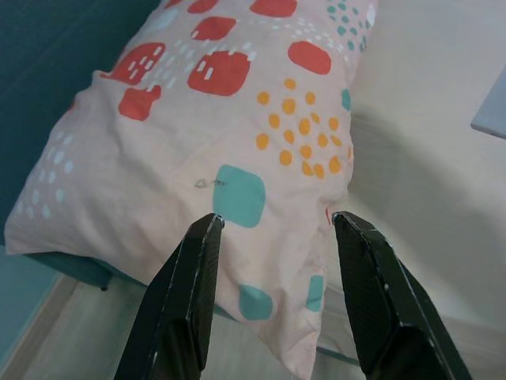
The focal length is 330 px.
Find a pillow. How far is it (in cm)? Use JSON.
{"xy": [238, 150], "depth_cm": 29.8}
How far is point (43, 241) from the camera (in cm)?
36.8
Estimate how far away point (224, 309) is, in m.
0.30
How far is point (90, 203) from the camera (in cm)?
31.2
